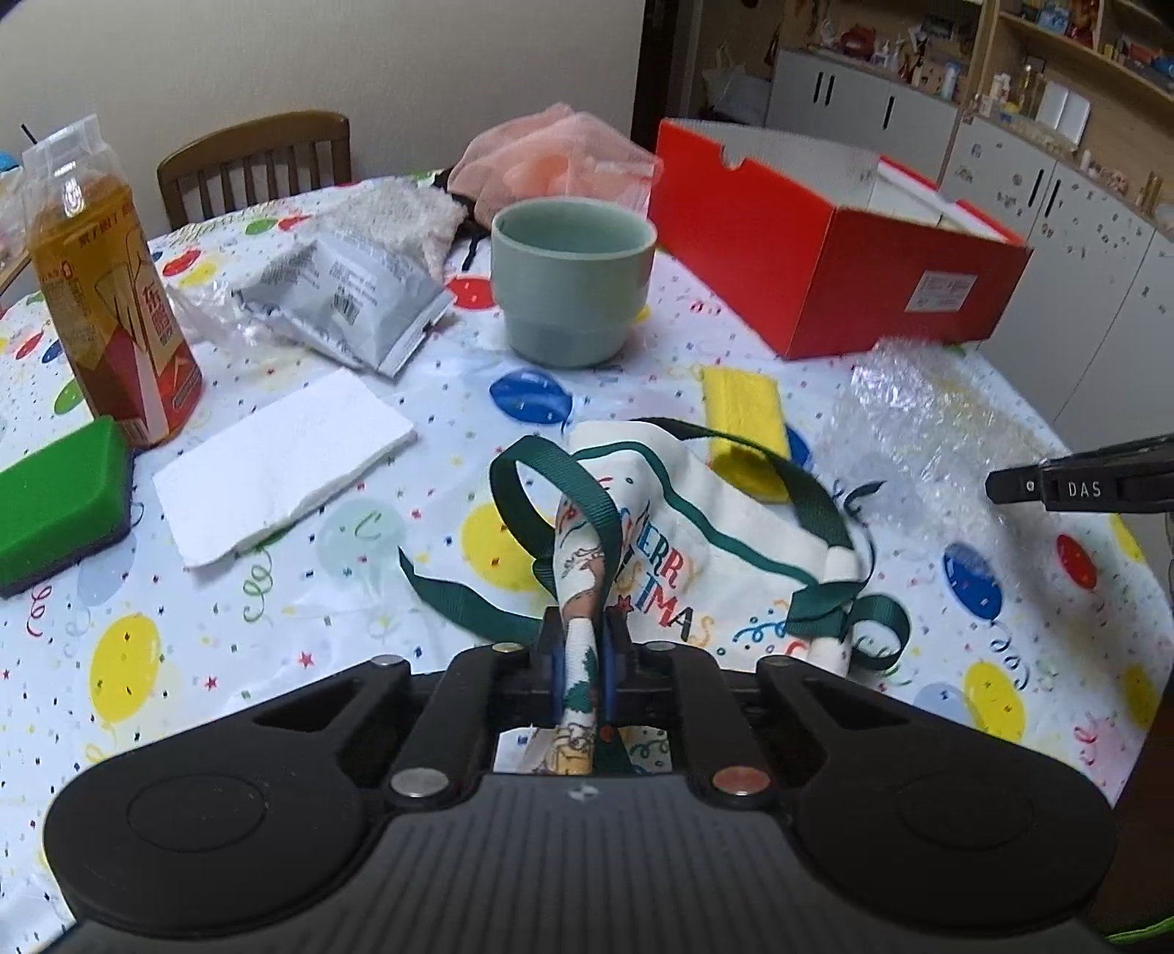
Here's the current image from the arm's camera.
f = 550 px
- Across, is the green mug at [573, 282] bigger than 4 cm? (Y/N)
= Y.
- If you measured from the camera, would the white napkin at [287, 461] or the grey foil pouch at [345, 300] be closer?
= white napkin
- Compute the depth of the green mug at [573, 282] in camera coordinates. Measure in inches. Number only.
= 9.8
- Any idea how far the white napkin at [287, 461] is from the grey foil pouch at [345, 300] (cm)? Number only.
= 10.1
